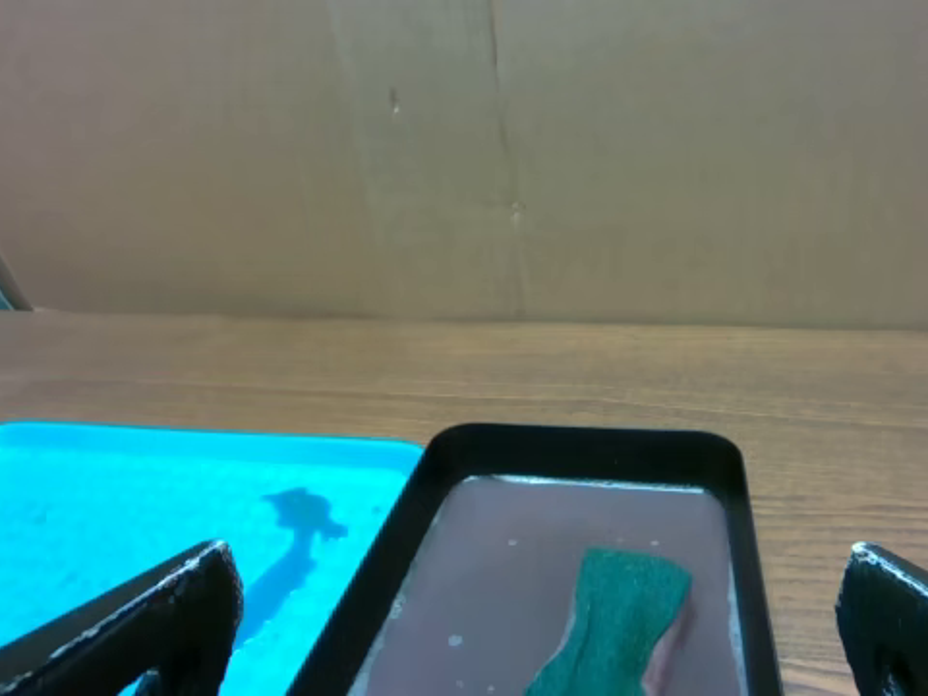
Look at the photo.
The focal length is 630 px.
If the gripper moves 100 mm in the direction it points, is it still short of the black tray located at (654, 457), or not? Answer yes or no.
yes

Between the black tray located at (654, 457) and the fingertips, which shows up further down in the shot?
the fingertips

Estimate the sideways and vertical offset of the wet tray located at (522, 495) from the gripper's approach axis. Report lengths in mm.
10 mm left; 177 mm down

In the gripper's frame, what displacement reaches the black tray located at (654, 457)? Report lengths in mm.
71 mm right; 150 mm down; 249 mm forward

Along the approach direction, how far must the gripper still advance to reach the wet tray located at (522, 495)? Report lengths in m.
0.247 m

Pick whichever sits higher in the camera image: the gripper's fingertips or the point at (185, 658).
the gripper's fingertips

